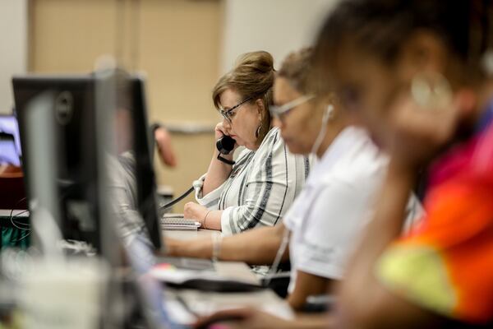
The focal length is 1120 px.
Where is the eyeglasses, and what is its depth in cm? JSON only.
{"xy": [288, 106], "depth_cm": 251.4}
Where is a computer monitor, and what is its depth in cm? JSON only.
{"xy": [86, 148], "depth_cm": 208.5}
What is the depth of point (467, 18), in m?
1.767
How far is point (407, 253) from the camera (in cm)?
168.2
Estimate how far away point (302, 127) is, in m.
2.493
